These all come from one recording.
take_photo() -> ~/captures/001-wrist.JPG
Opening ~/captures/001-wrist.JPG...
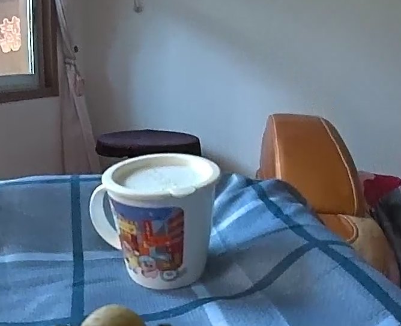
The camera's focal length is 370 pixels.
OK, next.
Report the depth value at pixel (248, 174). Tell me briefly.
Depth: 2.50 metres.
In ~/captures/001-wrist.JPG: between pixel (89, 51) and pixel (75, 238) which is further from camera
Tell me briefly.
It's pixel (89, 51).
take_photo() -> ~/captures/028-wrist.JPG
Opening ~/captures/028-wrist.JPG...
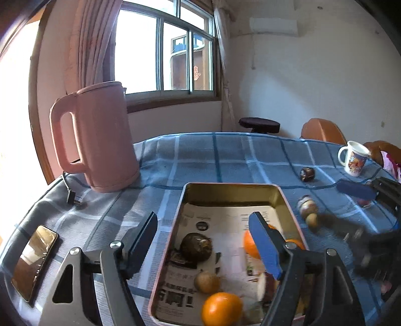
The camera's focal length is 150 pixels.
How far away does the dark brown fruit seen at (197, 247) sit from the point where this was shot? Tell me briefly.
About 0.16 metres.
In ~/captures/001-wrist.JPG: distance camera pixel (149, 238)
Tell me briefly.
Roughly 0.28 metres.
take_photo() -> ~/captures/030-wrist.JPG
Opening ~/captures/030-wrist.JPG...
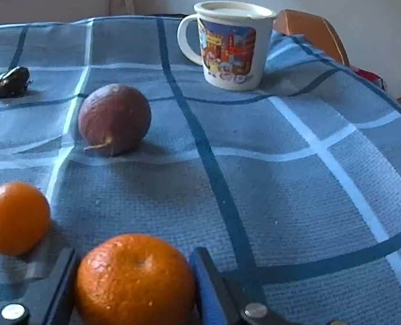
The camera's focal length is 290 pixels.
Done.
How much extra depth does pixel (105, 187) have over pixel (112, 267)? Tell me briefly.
It's 0.08 metres deeper.
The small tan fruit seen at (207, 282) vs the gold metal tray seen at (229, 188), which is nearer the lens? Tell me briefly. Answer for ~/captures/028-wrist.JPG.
The small tan fruit, I think.
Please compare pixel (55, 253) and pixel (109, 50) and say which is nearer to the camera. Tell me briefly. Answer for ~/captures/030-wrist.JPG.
Pixel (55, 253), I think.
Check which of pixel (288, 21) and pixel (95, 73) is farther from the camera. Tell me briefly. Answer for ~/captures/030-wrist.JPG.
Pixel (288, 21).
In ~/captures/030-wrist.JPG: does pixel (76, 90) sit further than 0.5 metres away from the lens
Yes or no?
no
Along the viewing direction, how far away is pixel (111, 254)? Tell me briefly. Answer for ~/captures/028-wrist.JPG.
About 0.06 metres.
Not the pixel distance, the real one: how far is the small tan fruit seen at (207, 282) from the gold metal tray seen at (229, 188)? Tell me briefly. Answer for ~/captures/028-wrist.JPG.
Roughly 0.15 metres.
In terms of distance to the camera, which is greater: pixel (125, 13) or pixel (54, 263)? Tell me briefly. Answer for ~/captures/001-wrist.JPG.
Pixel (125, 13) is the more distant one.
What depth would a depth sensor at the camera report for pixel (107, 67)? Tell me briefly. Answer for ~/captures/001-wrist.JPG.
Approximately 2.56 metres.
